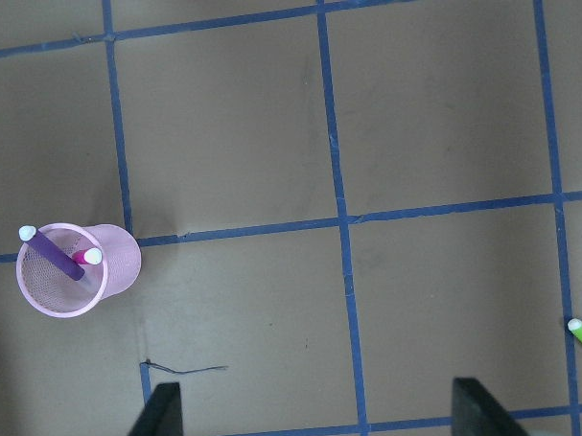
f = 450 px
lateral/vertical alignment correction for the purple pen at (x=49, y=252)
It may not be in the frame, in which case answer 'null'.
=> 23.0 cm to the left, then 0.8 cm up
